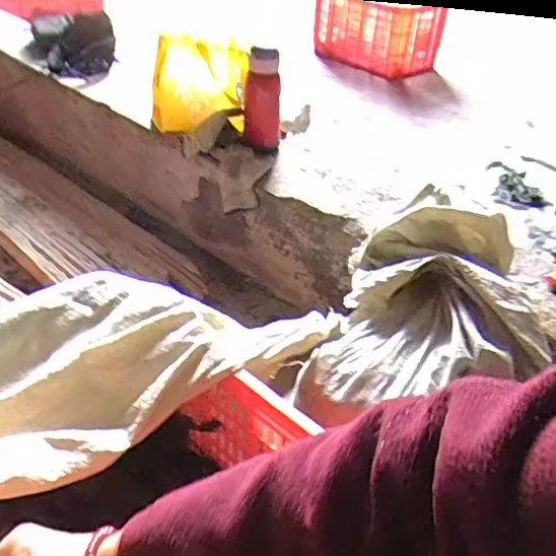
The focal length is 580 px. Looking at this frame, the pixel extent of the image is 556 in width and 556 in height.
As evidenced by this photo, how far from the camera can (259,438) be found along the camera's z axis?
690mm

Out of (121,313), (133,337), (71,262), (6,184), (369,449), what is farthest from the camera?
(6,184)

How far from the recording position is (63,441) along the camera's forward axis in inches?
24.21

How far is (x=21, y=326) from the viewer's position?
2.366 feet

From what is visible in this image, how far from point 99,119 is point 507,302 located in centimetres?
115.0

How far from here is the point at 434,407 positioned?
0.30m

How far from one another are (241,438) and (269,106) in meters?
0.80

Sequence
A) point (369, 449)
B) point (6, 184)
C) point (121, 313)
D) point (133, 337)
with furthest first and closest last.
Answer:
point (6, 184) > point (121, 313) > point (133, 337) > point (369, 449)

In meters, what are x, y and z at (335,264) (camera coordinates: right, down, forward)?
(0.108, -0.026, 1.085)

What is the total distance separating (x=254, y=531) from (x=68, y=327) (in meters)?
0.51

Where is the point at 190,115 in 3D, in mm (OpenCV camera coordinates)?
(-196, -364, 1291)

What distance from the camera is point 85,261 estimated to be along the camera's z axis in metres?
1.26

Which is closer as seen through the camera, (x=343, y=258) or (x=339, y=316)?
(x=339, y=316)

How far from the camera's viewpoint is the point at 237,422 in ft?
2.35

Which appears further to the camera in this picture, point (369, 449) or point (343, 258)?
point (343, 258)

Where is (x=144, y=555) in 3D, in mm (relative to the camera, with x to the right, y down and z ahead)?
(-79, 165, 343)

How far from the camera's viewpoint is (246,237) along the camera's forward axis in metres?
1.27

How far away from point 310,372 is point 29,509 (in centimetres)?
38.6

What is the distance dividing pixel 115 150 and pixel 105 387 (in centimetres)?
99.7

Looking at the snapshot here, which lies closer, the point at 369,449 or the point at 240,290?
the point at 369,449

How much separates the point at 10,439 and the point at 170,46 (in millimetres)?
943

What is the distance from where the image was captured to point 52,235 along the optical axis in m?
1.34

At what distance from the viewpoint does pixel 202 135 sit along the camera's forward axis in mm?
1282
